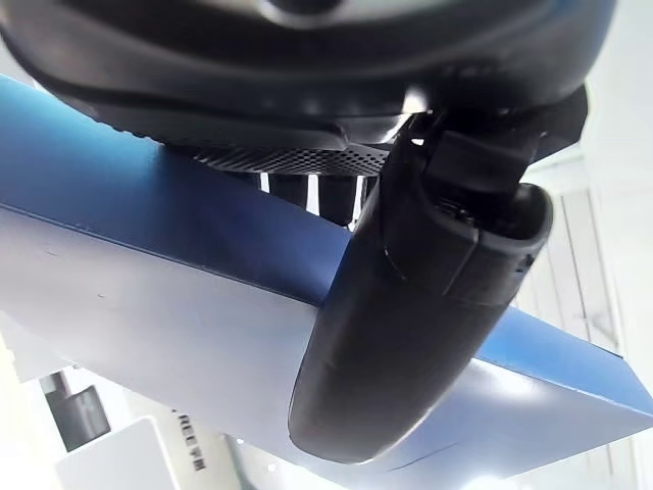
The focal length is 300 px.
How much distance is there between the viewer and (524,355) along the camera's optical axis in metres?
0.106

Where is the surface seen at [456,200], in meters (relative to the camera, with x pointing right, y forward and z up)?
(0.020, 0.052, 0.010)

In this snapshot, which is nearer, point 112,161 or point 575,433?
point 112,161

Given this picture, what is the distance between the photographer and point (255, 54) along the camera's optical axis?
40 millimetres

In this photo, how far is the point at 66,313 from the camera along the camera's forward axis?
0.108 metres

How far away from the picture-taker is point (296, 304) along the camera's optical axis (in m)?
0.083

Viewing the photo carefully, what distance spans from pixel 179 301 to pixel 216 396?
2.40 inches

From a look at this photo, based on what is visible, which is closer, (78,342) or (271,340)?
(271,340)

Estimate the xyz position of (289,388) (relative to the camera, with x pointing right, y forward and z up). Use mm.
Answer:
(-19, 116, -48)

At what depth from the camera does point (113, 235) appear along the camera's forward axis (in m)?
0.080

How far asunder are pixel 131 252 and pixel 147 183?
0.79 inches

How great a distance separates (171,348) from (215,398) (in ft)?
0.118

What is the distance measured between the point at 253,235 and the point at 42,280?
0.072m

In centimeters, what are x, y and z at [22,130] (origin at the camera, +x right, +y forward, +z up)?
(-8.6, 8.1, 3.6)

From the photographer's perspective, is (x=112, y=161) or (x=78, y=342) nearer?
(x=112, y=161)

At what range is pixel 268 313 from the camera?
0.088 metres

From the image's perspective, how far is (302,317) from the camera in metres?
0.086

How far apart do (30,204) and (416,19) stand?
9.9 centimetres

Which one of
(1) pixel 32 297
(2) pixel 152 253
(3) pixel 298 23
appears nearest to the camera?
(3) pixel 298 23

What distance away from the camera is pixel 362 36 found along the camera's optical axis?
38 millimetres

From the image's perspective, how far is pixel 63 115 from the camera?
0.087 metres

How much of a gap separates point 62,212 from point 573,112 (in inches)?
4.54

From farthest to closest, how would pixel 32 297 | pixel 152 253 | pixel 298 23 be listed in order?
pixel 32 297, pixel 152 253, pixel 298 23
